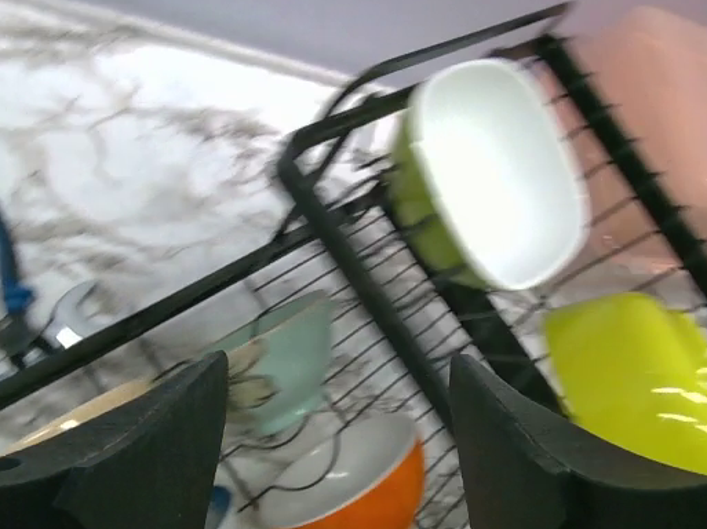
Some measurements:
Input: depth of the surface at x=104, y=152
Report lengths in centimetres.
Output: About 43.3 centimetres from the camera.
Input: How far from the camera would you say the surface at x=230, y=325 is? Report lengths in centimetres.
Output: About 42.3 centimetres.
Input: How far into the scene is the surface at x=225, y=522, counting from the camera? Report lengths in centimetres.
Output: The surface at x=225, y=522 sits about 26.6 centimetres away.
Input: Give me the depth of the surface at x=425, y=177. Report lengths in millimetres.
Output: I'd estimate 230 millimetres.
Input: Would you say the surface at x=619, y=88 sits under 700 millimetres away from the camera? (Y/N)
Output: Y
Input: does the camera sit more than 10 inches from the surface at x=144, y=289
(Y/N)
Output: Y
